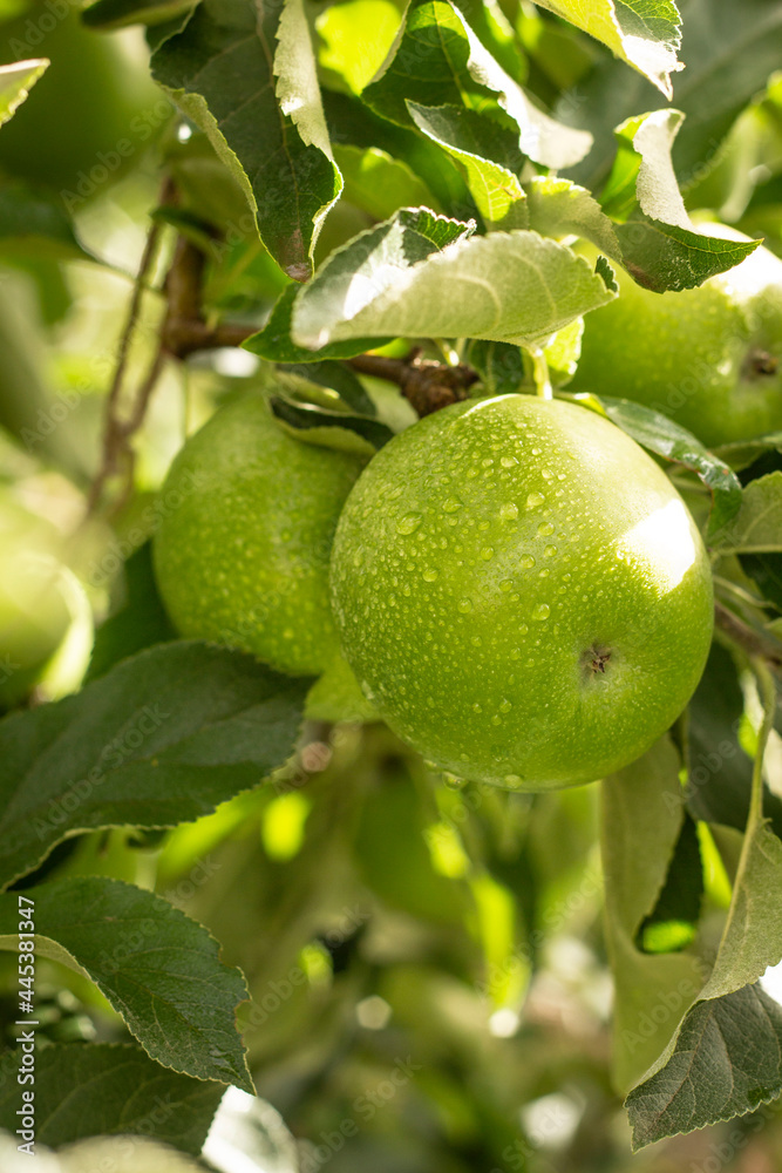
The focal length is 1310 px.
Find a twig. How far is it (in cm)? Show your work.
Pixel: (117, 381)
Endpoints: (92, 510), (167, 180)
Size in pixels = √((167 - 92)² + (510 - 180)²) = 338 px
Physical size ≈ 9.4 cm
Depth = focal length × physical size / size in pixels = 1310 × 9.4 / 338 = 36.4 cm
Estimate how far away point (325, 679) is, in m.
0.275
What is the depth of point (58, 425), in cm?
43.8
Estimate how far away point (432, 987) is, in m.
0.473
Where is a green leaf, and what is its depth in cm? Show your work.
Pixel: (637, 901)
Endpoints: (640, 1073), (644, 757)
Size in pixels = √((644 - 640)² + (1073 - 757)²) = 316 px
Physical size ≈ 6.7 cm
Depth = focal length × physical size / size in pixels = 1310 × 6.7 / 316 = 27.8 cm
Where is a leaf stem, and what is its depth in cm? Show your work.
Pixel: (761, 738)
Endpoints: (749, 832), (766, 663)
Size in pixels = √((766 - 749)² + (832 - 663)²) = 170 px
Physical size ≈ 3.4 cm
Depth = focal length × physical size / size in pixels = 1310 × 3.4 / 170 = 26.2 cm
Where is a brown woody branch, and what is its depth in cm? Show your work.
Pixel: (209, 336)
Endpoints: (121, 350), (476, 374)
Size in pixels = √((476 - 121)² + (374 - 350)²) = 356 px
Physical size ≈ 8.8 cm
Depth = focal length × physical size / size in pixels = 1310 × 8.8 / 356 = 32.4 cm
